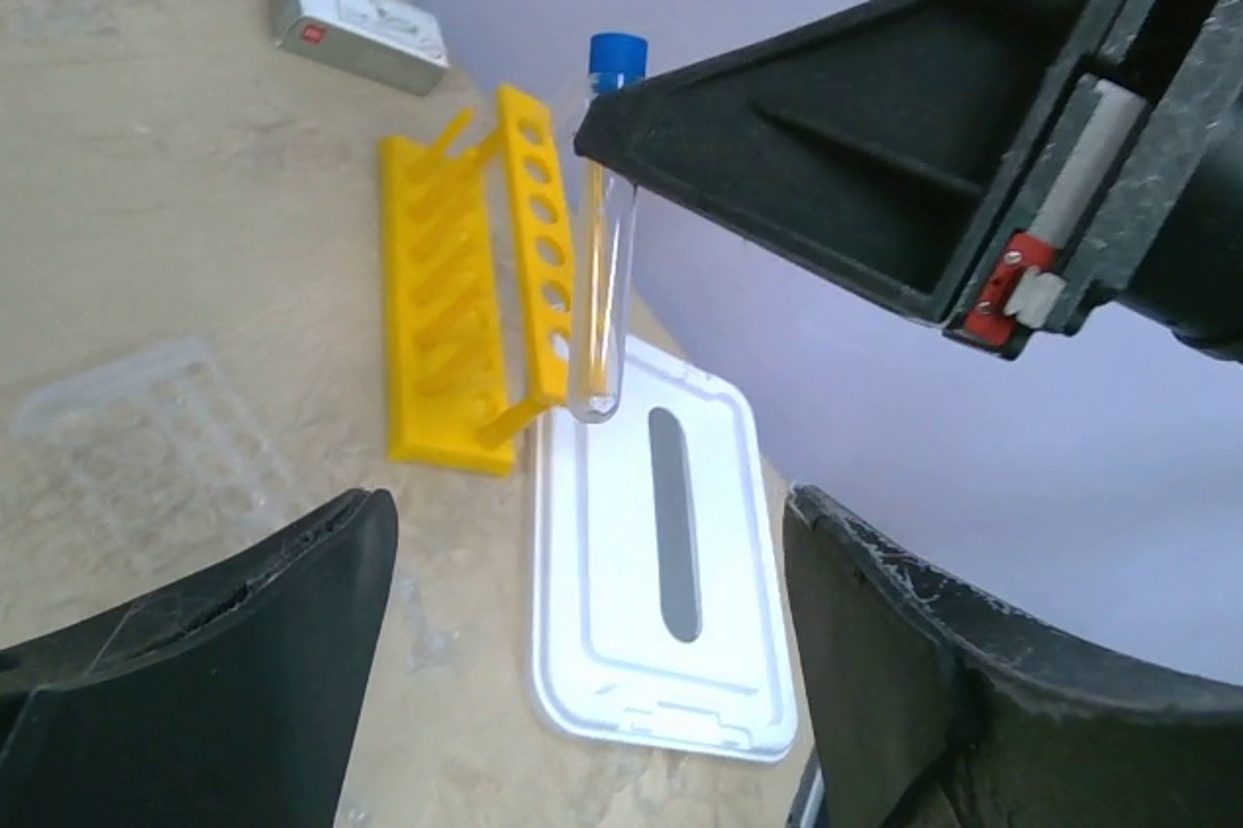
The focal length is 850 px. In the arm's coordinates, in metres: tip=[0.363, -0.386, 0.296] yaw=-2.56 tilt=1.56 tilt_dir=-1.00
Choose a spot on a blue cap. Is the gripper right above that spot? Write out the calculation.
Blue cap: at (614, 48)
Spot straight below the gripper: (118, 817)
Gap right in the picture: about -0.022 m, after correcting for the viewing angle (in raw pixels, the point is right of the landing spot)
Gap up in the picture: about 0.087 m
Picture right, in the arm's axes = (cos(yaw), sin(yaw)) = (cos(-2.56), sin(-2.56)) = (-0.836, -0.549)
Picture up, in the arm's axes = (-sin(yaw), cos(yaw)) = (0.549, -0.836)
Move = gap right * picture right + gap up * picture up = -0.022 * (-0.836, -0.549) + 0.087 * (0.549, -0.836) = (0.066, -0.061) m
New position = tip + move = (0.363, -0.386) + (0.066, -0.061) = (0.429, -0.447) m
Length of the move = sqrt(0.066^2 + (-0.061)^2) = 0.090 m
Lined up (within 0.02 m)? 0.090 >= 0.02, so no
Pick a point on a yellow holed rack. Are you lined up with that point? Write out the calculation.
Yellow holed rack: at (453, 416)
Spot straight below the gripper: (118, 817)
Gap right in the picture: about 0.095 m
Gap up in the picture: about 0.220 m
Picture right, in the arm's axes = (cos(yaw), sin(yaw)) = (cos(-2.56), sin(-2.56)) = (-0.836, -0.549)
Picture up, in the arm's axes = (-sin(yaw), cos(yaw)) = (0.549, -0.836)
Move = gap right * picture right + gap up * picture up = 0.095 * (-0.836, -0.549) + 0.220 * (0.549, -0.836) = (0.041, -0.236) m
New position = tip + move = (0.363, -0.386) + (0.041, -0.236) = (0.404, -0.622) m
Length of the move = sqrt(0.041^2 + (-0.236)^2) = 0.240 m
Lined up (within 0.02 m)? 0.240 >= 0.02, so no
